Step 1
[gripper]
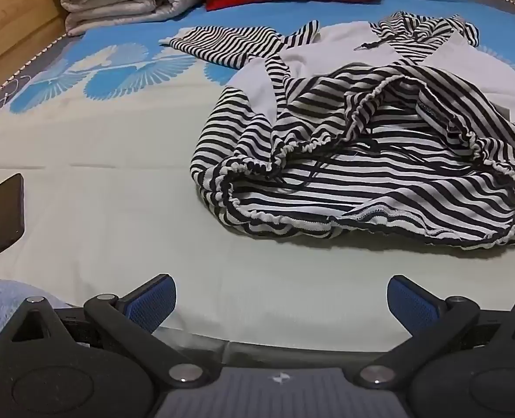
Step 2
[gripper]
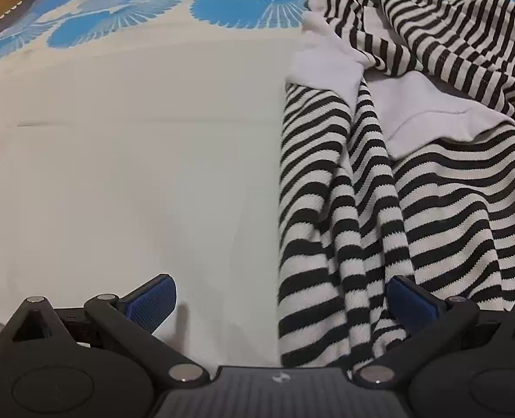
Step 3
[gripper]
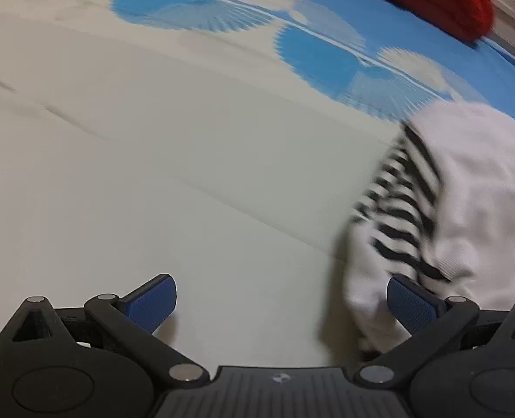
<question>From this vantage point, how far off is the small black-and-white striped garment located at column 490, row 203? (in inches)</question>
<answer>7.6 in</answer>
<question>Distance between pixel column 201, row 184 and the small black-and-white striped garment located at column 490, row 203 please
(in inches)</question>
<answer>8.7 in</answer>
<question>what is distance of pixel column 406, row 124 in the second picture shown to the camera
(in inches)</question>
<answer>8.8 in</answer>
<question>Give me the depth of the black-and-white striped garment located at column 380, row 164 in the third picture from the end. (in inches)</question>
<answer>13.5 in</answer>
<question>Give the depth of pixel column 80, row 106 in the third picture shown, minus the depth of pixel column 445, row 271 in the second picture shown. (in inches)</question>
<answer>4.7 in</answer>
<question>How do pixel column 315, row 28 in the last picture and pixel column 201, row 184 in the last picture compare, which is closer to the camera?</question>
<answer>pixel column 201, row 184 in the last picture</answer>
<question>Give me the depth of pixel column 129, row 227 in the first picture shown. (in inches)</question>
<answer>14.0 in</answer>
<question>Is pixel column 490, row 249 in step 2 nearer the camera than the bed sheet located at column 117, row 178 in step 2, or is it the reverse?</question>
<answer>pixel column 490, row 249 in step 2</answer>
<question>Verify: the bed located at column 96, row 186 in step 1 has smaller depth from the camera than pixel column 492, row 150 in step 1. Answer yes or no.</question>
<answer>no</answer>
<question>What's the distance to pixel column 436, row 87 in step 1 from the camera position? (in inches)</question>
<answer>14.0 in</answer>
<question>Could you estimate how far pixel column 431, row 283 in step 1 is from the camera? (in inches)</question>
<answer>10.2 in</answer>
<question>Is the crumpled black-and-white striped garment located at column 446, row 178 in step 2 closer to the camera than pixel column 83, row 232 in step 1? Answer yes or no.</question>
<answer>yes</answer>
